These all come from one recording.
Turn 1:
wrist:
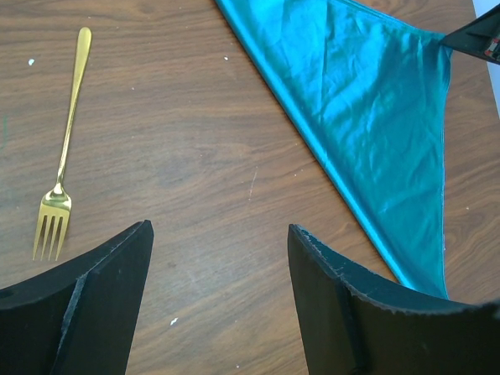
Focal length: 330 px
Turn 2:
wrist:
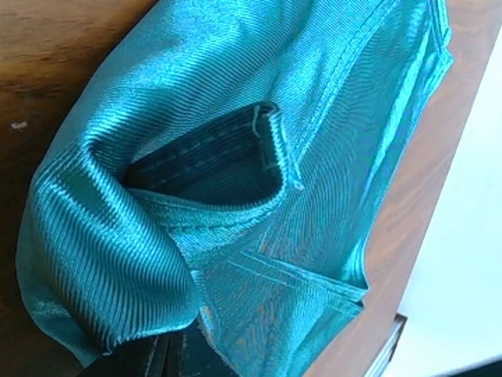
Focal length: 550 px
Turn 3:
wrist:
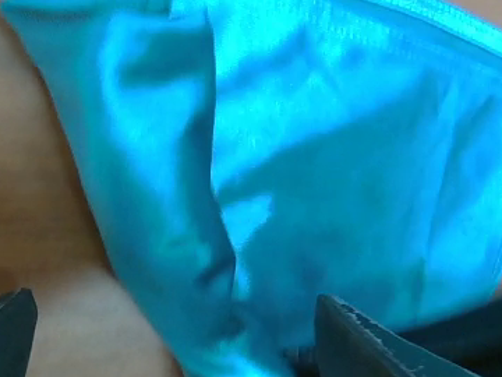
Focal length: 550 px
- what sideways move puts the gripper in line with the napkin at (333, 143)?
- 53 mm to the right
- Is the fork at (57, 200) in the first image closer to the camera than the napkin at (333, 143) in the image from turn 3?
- No
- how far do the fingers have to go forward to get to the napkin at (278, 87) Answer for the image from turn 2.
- 57 mm
